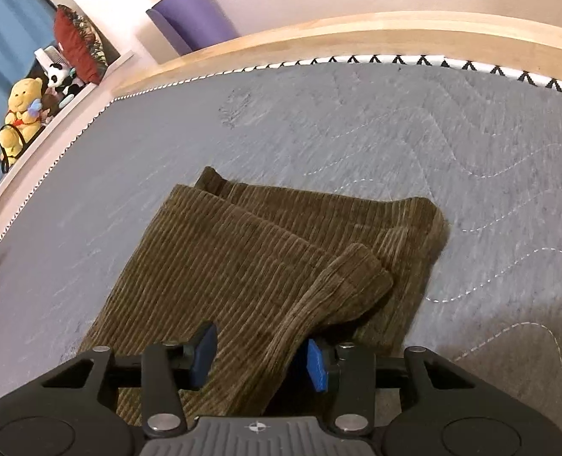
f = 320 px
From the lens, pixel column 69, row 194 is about 23.8 inches away.
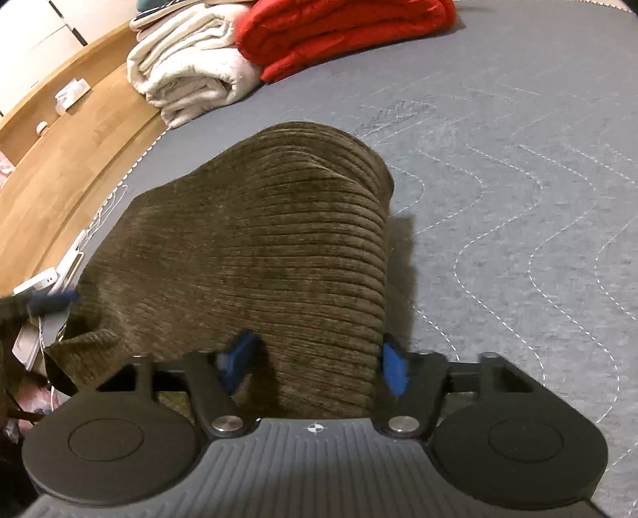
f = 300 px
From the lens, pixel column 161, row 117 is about 40.2 inches away.
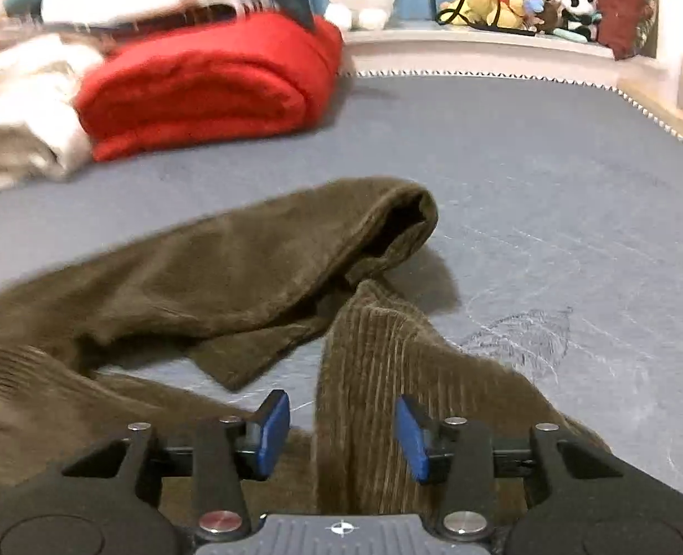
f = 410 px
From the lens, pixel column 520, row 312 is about 13.0 inches away.
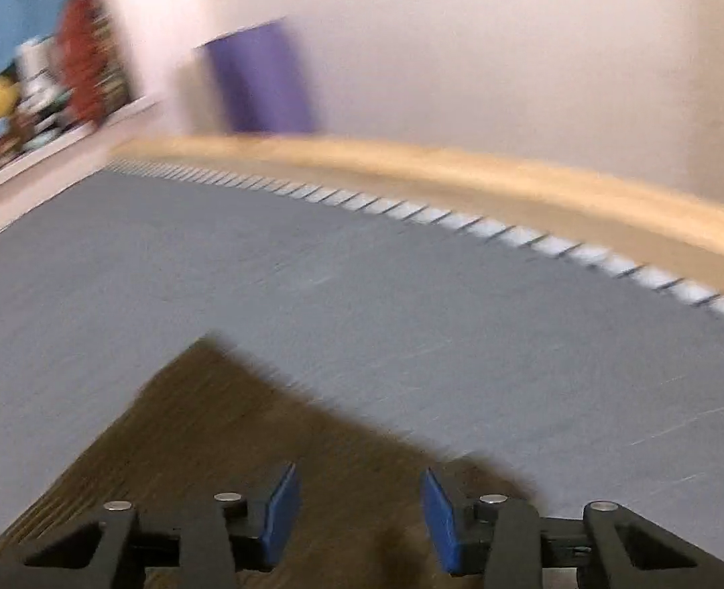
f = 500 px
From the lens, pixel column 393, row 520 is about 7.9 inches away.
